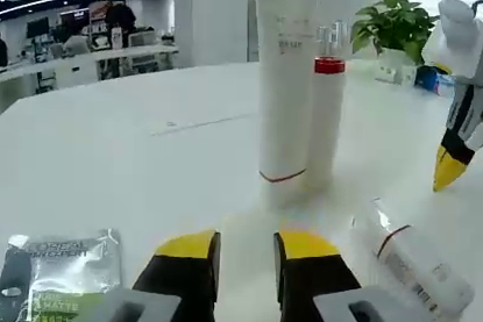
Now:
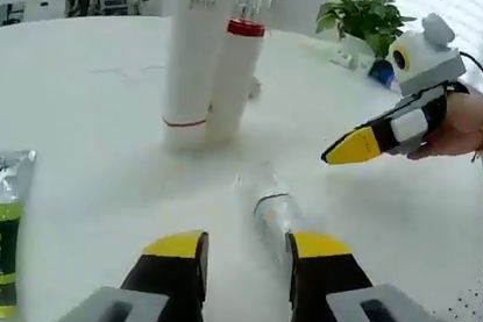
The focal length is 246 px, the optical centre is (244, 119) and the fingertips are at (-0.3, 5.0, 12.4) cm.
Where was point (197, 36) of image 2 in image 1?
[289, 81]
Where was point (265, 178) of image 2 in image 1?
[380, 215]
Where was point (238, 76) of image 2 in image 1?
[328, 116]
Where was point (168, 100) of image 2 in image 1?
[265, 154]
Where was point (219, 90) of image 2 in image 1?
[314, 134]
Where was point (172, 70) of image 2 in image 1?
[268, 121]
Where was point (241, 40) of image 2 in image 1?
[326, 78]
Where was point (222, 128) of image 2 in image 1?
[318, 173]
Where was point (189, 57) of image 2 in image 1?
[285, 106]
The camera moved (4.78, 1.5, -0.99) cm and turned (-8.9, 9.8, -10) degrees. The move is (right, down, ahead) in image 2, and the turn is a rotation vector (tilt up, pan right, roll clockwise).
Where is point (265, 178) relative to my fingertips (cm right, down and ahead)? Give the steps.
Match in image 1: (380, 215)
Lens distortion: too large to triangulate
Depth ≈ 19.8 cm
Right of the camera ≈ 1.8 cm
Down from the camera ≈ 4.9 cm
From the fingertips = (right, down, depth) - fingertips = (1.8, 4.9, 19.8) - (-0.3, 5.0, 12.4) = (2.1, -0.1, 7.4) cm
Is that point where the fingertips would close? no
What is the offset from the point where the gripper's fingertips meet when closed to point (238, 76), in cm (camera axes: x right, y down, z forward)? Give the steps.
Match in image 1: (328, 116)
Lens distortion: too large to triangulate
Depth ≈ 23.4 cm
Right of the camera = (x - centre x) * depth / focal length = (238 - 244) * 23.4 / 246 = -0.6 cm
Down from the camera = (y - centre y) * depth / focal length = (76 - 119) * 23.4 / 246 = -4.1 cm
From the fingertips = (right, down, depth) - fingertips = (-0.6, -4.1, 23.4) - (-0.3, 5.0, 12.4) = (-0.3, -9.1, 11.0) cm
Is that point where the fingertips would close? no
